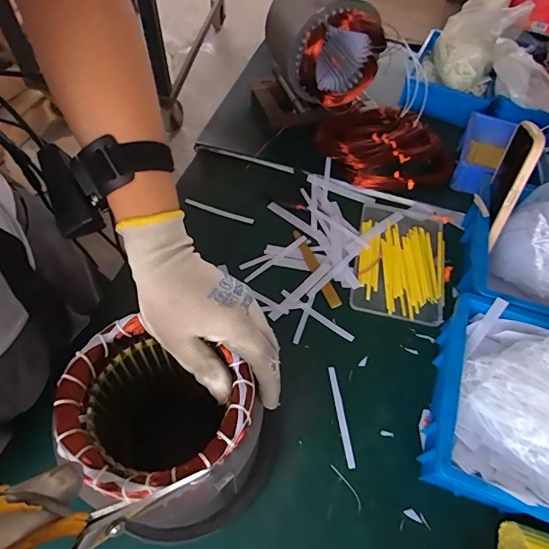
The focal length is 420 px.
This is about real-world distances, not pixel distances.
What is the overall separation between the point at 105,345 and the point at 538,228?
0.493m

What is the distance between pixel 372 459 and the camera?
44.1 cm

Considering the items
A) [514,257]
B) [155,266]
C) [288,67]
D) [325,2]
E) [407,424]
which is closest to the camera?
[155,266]

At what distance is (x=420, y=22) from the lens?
44.07 inches

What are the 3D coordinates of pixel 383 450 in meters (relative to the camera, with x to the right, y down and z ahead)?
(0.118, 0.190, 0.448)

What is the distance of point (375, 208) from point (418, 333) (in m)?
0.206

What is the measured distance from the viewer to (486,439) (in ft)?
1.289

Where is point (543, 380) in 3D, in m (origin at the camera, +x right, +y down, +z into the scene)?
(0.256, 0.101, 0.395)

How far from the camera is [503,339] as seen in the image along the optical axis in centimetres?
47.2

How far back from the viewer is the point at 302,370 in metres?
0.494

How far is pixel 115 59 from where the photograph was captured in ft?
0.977

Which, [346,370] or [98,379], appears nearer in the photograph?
[98,379]

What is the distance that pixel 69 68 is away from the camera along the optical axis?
291 mm

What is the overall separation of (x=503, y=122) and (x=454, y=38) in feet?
0.654

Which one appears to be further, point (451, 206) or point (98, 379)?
point (451, 206)

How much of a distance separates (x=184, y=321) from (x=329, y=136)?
46.0cm

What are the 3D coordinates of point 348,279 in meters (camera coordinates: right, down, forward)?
(0.100, 0.006, 0.557)

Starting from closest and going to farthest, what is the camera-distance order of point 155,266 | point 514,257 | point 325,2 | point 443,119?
1. point 155,266
2. point 514,257
3. point 325,2
4. point 443,119

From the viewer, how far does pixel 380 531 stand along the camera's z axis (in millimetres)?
406

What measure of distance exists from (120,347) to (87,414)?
0.054 m

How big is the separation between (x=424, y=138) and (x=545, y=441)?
491 millimetres

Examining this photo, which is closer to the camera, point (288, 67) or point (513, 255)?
point (513, 255)

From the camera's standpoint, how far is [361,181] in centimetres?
64.8
